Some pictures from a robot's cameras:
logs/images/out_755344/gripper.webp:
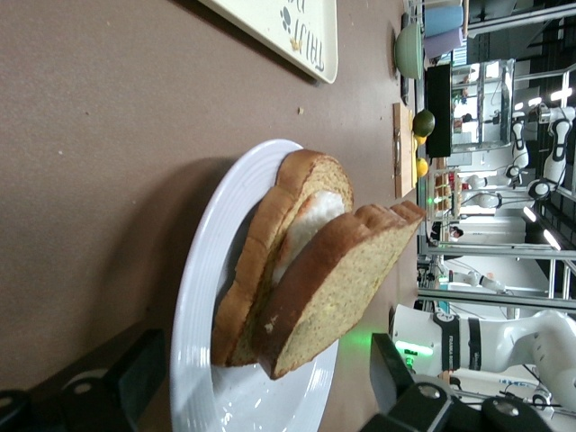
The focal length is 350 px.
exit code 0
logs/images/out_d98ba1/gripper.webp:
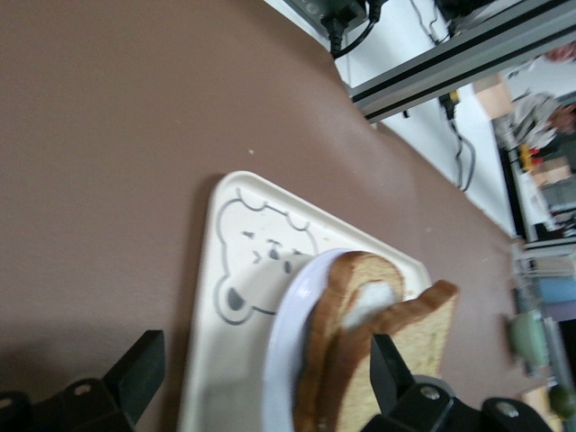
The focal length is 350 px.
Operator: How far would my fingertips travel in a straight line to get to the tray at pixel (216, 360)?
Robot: 7.6 centimetres
